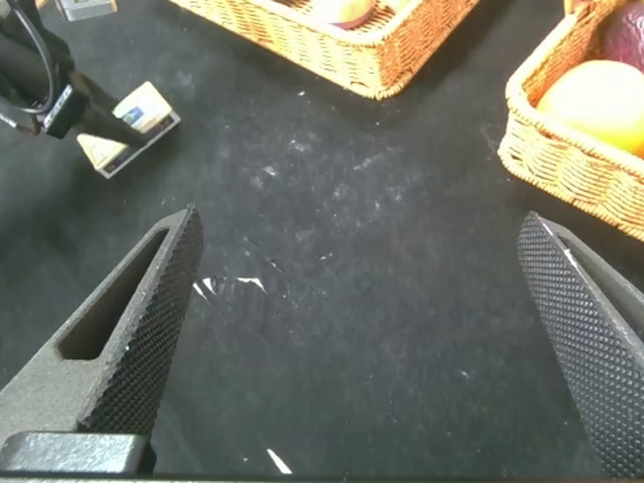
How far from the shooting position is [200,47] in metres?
0.501

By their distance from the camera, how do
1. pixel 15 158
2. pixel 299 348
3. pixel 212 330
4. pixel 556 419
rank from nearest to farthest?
pixel 556 419
pixel 299 348
pixel 212 330
pixel 15 158

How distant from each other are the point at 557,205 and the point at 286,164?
0.222 m

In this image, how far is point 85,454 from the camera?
0.206 ft

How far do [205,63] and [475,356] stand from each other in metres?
0.410

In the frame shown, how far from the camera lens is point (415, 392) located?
0.926 ft

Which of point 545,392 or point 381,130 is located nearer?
point 545,392

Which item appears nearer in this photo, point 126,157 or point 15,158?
point 126,157

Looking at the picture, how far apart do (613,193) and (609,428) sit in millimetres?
239

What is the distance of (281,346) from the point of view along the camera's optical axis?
1.056ft

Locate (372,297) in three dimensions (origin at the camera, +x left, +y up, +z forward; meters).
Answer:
(-0.037, -0.041, 0.318)

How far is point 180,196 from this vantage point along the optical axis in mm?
414

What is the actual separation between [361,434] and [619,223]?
221 mm

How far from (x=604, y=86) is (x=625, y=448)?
9.96 inches

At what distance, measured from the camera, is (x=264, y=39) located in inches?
17.86

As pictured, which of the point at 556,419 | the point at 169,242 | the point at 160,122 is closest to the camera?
the point at 169,242

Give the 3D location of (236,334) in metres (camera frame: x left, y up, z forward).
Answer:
(0.066, -0.072, 0.336)

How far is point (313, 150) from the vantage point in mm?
392

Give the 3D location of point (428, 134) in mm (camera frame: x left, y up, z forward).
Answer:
(-90, 89, 365)

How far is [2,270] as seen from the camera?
0.437 meters

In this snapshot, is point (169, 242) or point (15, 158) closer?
point (169, 242)

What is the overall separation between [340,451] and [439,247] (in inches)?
6.17

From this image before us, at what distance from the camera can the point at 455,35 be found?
403 millimetres
